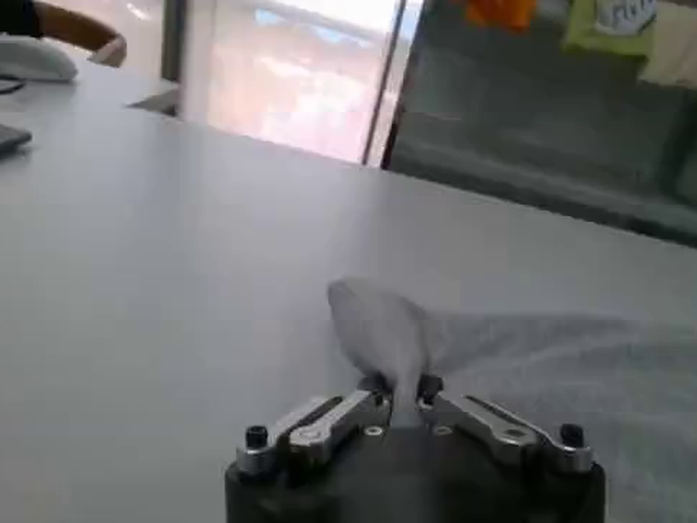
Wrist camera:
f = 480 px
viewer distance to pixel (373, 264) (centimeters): 34.8
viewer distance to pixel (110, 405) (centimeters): 18.3
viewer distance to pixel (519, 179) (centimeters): 113.6
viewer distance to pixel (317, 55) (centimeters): 160.0
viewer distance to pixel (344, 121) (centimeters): 167.7
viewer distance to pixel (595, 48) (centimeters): 99.7
